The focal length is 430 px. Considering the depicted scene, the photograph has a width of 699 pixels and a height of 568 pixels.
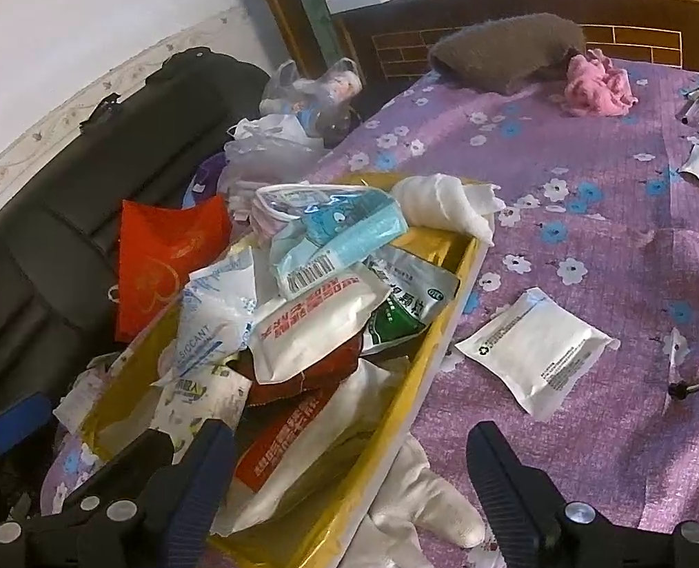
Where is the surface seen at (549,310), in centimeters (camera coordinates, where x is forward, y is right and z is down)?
(24.4, 12.5, 1.5)

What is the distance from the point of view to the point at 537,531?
0.217 feet

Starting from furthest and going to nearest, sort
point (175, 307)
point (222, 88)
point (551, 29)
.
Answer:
point (222, 88) > point (551, 29) > point (175, 307)

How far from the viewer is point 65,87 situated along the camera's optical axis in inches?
40.22

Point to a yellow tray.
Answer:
[424, 377]

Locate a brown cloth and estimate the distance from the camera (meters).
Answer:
[506, 45], 0.494 meters

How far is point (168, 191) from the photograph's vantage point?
1.13 meters

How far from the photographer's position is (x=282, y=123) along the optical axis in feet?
3.61

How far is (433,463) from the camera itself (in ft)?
0.68

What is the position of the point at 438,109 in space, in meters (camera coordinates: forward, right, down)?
(0.503, 0.113, -0.224)

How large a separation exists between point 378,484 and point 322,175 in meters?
0.32

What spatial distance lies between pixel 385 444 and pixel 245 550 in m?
0.08

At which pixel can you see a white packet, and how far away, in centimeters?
[533,349], 23.0 centimeters

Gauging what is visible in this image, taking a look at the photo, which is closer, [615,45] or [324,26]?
[615,45]

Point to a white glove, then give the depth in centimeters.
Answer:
[403,562], 15.8 centimeters

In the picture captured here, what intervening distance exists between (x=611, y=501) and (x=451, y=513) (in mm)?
81

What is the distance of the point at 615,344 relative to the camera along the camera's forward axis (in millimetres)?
215

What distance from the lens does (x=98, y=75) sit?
110.3cm

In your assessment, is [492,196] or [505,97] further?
[505,97]

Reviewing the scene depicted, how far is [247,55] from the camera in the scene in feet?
5.13

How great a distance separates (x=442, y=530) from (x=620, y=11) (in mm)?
1223
